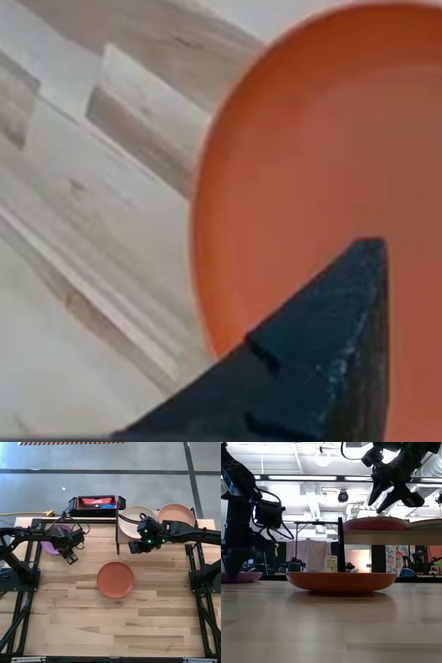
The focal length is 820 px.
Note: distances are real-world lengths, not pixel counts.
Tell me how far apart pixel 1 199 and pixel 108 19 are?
14.0cm

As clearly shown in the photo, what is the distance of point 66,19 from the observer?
454 mm

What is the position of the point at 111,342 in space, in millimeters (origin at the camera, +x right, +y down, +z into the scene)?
(-54, 63, 463)

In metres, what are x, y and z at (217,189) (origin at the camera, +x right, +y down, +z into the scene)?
(0.000, -0.014, 0.359)

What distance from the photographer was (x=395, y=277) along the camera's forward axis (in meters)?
0.322

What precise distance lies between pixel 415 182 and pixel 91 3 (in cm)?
21.5

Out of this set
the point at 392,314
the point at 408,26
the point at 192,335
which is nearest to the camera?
the point at 408,26

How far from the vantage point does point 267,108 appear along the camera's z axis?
0.338 metres

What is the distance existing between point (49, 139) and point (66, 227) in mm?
50

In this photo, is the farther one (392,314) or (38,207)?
(38,207)

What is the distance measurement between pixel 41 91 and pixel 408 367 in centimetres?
26.4

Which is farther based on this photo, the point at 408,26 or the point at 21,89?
the point at 21,89

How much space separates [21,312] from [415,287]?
0.902ft

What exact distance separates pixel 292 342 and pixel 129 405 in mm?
398

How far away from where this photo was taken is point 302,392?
66mm

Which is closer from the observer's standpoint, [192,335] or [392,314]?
[392,314]

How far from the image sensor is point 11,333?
52.5 centimetres

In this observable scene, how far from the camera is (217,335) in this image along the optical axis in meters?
0.365

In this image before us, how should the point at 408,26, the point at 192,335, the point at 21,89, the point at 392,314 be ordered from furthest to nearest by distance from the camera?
1. the point at 21,89
2. the point at 192,335
3. the point at 392,314
4. the point at 408,26

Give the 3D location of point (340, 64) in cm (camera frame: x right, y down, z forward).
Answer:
(4.7, -6.2, 31.5)

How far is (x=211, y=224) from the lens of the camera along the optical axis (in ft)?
1.191

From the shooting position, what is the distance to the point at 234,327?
1.198 feet

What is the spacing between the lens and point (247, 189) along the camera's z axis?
357mm
